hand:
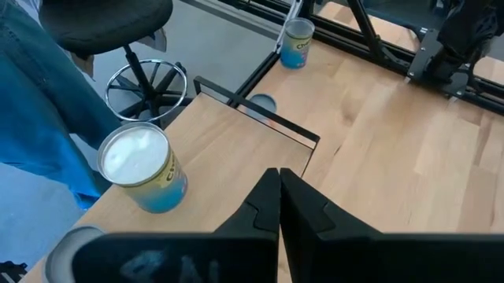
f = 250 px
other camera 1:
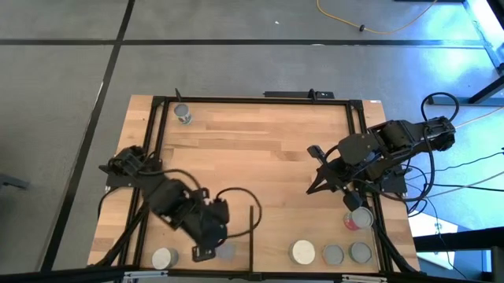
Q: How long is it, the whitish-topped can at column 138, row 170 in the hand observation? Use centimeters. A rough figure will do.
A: It measures roughly 11 centimeters.
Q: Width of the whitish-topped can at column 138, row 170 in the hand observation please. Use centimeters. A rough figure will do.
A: Approximately 6 centimeters.
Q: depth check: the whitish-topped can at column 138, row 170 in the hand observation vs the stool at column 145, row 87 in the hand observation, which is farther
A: The stool, by depth.
